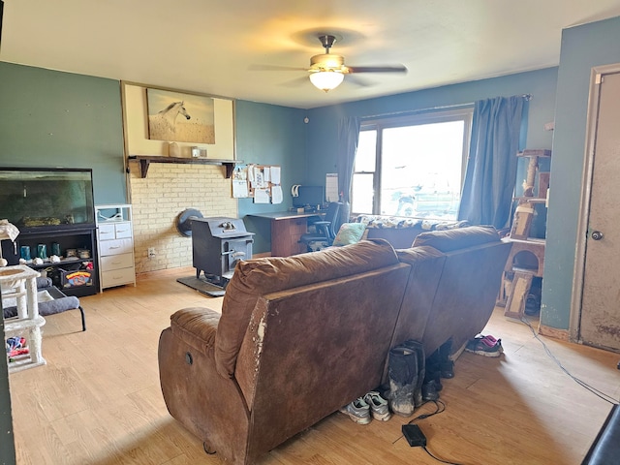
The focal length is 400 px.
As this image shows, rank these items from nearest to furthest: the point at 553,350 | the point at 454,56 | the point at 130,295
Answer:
the point at 553,350 < the point at 454,56 < the point at 130,295

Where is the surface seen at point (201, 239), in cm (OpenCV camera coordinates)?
(-132, 9, 485)

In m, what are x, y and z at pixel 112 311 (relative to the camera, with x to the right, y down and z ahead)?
(-1.93, 0.77, 3.91)

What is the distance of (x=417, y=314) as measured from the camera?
2250mm

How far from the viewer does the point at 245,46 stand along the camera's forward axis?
3.47m

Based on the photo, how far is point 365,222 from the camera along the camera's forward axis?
5.41 m

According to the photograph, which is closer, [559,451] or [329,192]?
[559,451]

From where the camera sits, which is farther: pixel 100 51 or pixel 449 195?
pixel 449 195

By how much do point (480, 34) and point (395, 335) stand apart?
2.52 m

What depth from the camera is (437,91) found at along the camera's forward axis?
16.5 feet

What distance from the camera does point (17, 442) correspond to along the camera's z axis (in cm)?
200

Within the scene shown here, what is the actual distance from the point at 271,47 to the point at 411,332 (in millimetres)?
2665

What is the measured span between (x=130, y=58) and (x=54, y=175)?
1440 mm

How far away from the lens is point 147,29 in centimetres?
307

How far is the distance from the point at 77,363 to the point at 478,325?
2935 millimetres

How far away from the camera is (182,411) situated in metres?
2.00

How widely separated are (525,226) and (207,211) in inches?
157

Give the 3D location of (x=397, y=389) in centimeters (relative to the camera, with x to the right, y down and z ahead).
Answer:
(48, 86, 219)

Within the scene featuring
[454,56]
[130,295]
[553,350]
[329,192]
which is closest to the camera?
[553,350]

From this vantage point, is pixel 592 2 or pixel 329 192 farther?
pixel 329 192

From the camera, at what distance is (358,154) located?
6059mm

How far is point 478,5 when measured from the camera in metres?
2.66

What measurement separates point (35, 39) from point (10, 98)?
1073mm
